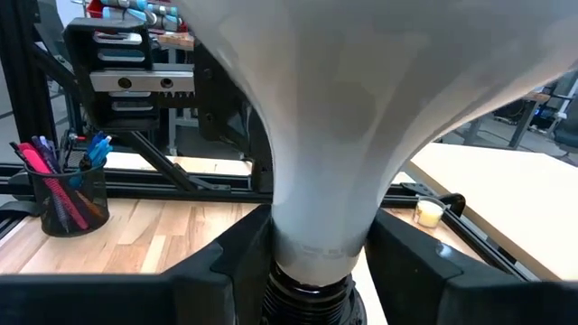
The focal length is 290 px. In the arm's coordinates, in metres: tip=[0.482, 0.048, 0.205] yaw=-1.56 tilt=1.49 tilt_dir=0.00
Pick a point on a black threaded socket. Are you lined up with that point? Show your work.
Black threaded socket: pixel (307, 299)
Where the gripper would land if lowered straight down: below the picture
Gap right in the picture: about -0.002 m
Gap up in the picture: about -0.022 m, after correcting for the viewing angle (in raw pixels, the point is above the landing spot)
Picture right, in the arm's axes = (cos(yaw), sin(yaw)) = (cos(-1.56), sin(-1.56)) = (0.011, -1.000)
Picture up, in the arm's axes = (-sin(yaw), cos(yaw)) = (1.000, 0.011)
Move = gap right * picture right + gap up * picture up = -0.002 * (0.011, -1.000) + (-0.022) * (1.000, 0.011) = (-0.022, 0.002) m
Target = tip + move = (0.482, 0.048) + (-0.022, 0.002) = (0.460, 0.050) m
Length of the move = sqrt((-0.022)^2 + 0.002^2) = 0.022 m
Lined up (within 0.02 m)? 0.022 >= 0.02, so no
